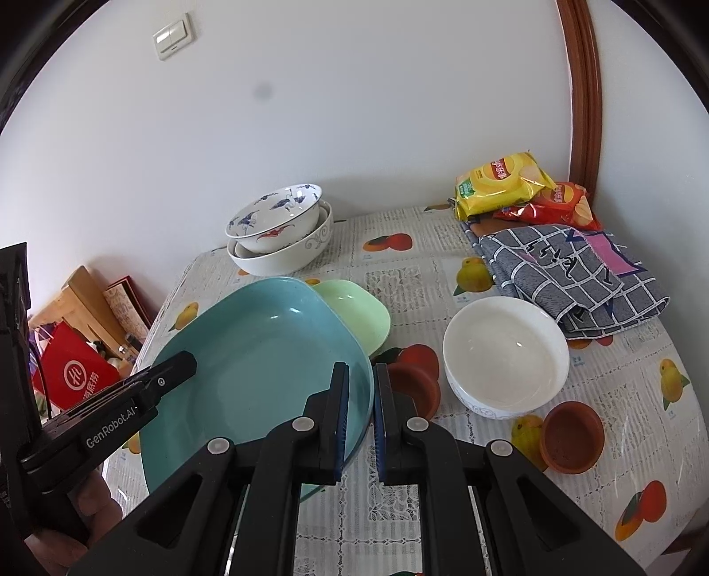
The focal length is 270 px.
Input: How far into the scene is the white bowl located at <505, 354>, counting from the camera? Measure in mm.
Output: 257 mm
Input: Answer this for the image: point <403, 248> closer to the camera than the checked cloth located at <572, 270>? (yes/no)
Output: no
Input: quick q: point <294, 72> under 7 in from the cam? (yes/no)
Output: no
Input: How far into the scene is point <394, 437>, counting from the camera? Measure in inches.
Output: 2.9 in
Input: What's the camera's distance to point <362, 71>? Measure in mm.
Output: 360 mm
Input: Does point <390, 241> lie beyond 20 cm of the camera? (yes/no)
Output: yes
